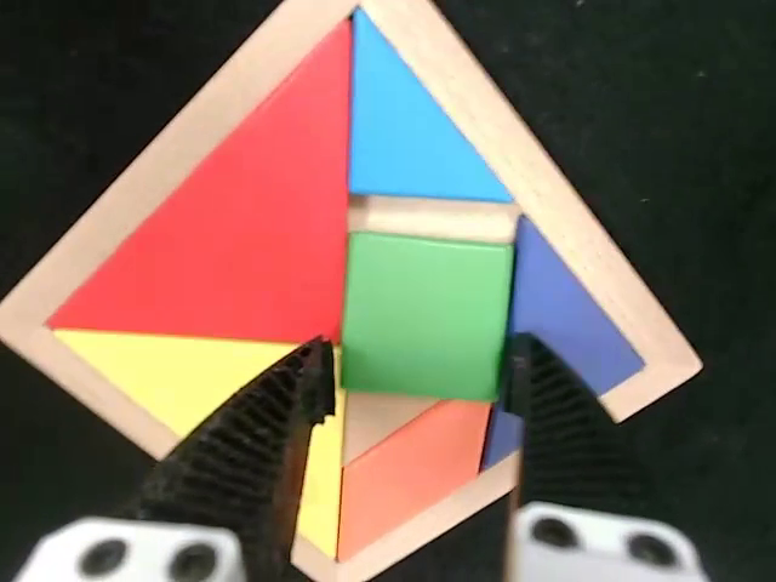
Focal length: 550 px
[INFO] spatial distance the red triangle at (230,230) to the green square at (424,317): 5 cm
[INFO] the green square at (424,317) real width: 4 cm
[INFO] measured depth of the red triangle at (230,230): 12 cm
